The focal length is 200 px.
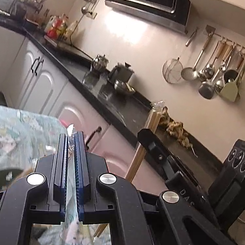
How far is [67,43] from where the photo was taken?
1792 mm

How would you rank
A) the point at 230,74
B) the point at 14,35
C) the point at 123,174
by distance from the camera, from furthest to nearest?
the point at 14,35 → the point at 230,74 → the point at 123,174

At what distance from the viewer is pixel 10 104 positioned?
1458mm

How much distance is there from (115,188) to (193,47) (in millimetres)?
1304

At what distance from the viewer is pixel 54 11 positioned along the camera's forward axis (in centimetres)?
189.9

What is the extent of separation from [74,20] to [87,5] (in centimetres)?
26.5

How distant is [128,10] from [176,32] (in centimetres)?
48.5

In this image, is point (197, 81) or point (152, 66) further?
point (152, 66)

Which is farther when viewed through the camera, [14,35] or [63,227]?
[14,35]

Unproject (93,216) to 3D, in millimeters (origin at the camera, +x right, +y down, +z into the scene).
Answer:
(-9, 36, 71)

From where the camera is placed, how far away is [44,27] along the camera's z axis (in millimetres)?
1847

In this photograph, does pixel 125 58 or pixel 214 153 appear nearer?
pixel 214 153

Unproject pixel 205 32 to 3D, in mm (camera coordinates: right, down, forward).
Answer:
(573, -538, 1138)

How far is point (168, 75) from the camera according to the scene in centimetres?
126.4

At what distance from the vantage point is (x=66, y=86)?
1023 mm

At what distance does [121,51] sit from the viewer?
1.540m

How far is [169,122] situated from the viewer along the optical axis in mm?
1097

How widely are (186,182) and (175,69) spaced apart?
1.148 meters

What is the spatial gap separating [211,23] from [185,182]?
1.273 metres

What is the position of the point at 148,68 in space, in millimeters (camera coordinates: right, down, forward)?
(195, -370, 1382)

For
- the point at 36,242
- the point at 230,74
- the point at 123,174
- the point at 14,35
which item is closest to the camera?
the point at 36,242

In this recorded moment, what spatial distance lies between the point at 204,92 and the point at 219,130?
24.2 cm

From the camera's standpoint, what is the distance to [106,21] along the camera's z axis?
167.9 cm
